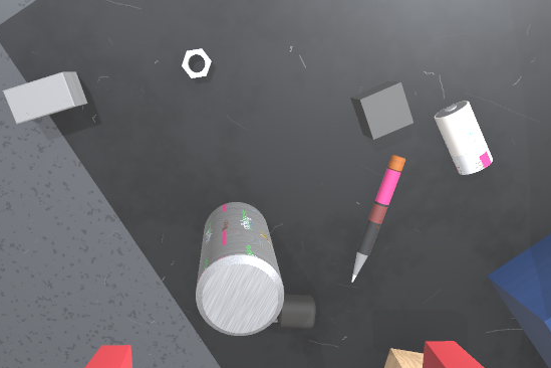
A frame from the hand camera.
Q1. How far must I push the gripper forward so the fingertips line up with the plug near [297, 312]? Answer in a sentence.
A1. Along where the gripper points, the separation between its tips and the plug near [297, 312] is 26.9 centimeters.

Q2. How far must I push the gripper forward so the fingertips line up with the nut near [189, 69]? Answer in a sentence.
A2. Along where the gripper points, the separation between its tips and the nut near [189, 69] is 27.6 centimeters.

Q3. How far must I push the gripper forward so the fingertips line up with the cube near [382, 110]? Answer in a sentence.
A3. Along where the gripper points, the separation between its tips and the cube near [382, 110] is 25.9 centimeters.

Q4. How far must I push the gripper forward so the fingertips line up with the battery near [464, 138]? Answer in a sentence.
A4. Along where the gripper points, the separation between its tips and the battery near [464, 138] is 26.7 centimeters.

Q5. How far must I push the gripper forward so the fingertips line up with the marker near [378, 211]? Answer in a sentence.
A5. Along where the gripper points, the separation between its tips and the marker near [378, 211] is 28.2 centimeters.

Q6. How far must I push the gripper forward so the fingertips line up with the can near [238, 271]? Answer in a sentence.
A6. Along where the gripper points, the separation between its tips and the can near [238, 271] is 15.7 centimeters.

